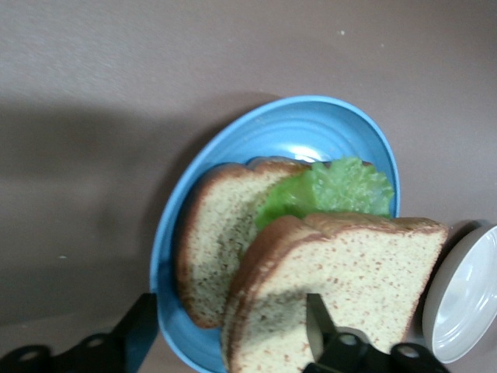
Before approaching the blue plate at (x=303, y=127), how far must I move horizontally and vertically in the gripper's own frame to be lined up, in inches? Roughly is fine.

2 in to the right / 4 in up.

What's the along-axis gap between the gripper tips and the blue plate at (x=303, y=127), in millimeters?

Roughly 46 mm.

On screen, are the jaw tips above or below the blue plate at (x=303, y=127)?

Below.

